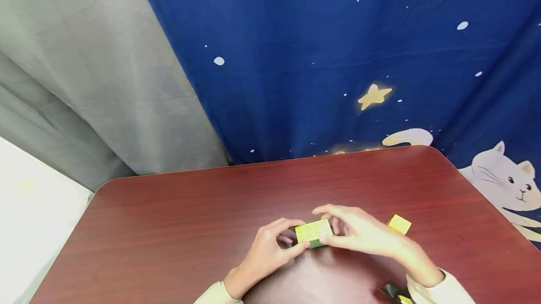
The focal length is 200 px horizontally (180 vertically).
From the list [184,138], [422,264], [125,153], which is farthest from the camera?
[125,153]

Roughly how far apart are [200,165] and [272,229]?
338 mm

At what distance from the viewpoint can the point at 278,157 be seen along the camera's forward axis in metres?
0.598

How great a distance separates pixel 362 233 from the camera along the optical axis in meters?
0.303

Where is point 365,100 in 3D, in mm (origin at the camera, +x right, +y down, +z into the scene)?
(208, -132, 463)

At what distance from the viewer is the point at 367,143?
23.11 inches

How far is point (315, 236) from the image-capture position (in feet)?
1.158

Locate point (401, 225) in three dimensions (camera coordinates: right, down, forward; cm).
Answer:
(25.4, 16.4, 40.1)

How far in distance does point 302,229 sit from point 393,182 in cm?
31.4

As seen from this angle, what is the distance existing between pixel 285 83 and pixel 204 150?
28.5cm

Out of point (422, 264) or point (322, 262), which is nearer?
point (422, 264)

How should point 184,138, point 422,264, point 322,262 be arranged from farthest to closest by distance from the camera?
1. point 184,138
2. point 322,262
3. point 422,264

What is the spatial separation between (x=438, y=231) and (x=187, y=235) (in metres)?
0.542

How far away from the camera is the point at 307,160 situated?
0.591 meters

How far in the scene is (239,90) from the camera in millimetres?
402

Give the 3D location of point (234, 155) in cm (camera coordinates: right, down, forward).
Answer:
(-11.6, 1.4, 56.8)

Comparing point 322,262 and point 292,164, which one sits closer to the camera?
point 322,262

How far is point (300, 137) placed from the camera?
52.7 cm

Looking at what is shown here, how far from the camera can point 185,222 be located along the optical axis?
1.525ft

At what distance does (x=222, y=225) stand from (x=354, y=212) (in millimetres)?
294

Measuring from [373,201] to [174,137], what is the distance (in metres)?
0.512

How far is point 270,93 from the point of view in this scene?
41.3 centimetres
